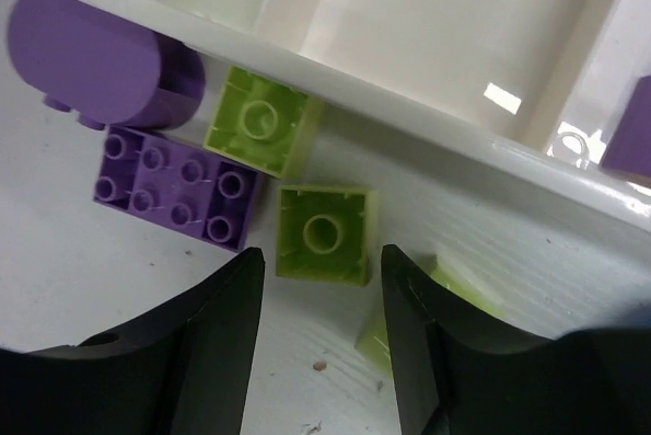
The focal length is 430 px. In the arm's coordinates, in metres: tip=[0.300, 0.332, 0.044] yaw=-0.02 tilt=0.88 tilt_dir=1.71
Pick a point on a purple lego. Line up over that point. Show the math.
Purple lego: at (177, 185)
Where the gripper would land: (323, 254)
Error right in the picture ≈ -0.052 m
Error up in the picture ≈ 0.025 m
Picture right, in the arm's axes = (cos(yaw), sin(yaw)) = (cos(-0.02), sin(-0.02)) = (1.000, -0.020)
Picture up, in the arm's axes = (-sin(yaw), cos(yaw)) = (0.020, 1.000)
Move = error right × picture right + error up × picture up = -0.052 × (1.000, -0.020) + 0.025 × (0.020, 1.000) = (-0.051, 0.026) m
Goal = tip + move = (0.300, 0.332) + (-0.051, 0.026) = (0.249, 0.358) m
Length of the move = √((-0.051)² + 0.026²) = 0.057 m
Lined up before moving (within 0.02 m)? 0.057 ≥ 0.02, so no
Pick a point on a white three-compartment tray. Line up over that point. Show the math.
White three-compartment tray: at (484, 43)
Where the gripper would land: (323, 254)
Error right in the picture ≈ 0.056 m
Error up in the picture ≈ 0.072 m
Picture right, in the arm's axes = (cos(yaw), sin(yaw)) = (cos(-0.02), sin(-0.02)) = (1.000, -0.020)
Picture up, in the arm's axes = (-sin(yaw), cos(yaw)) = (0.020, 1.000)
Move = error right × picture right + error up × picture up = 0.056 × (1.000, -0.020) + 0.072 × (0.020, 1.000) = (0.057, 0.071) m
Goal = tip + move = (0.300, 0.332) + (0.057, 0.071) = (0.357, 0.403) m
Length of the move = √(0.057² + 0.071²) = 0.091 m
Lined up before moving (within 0.02 m)? 0.091 ≥ 0.02, so no
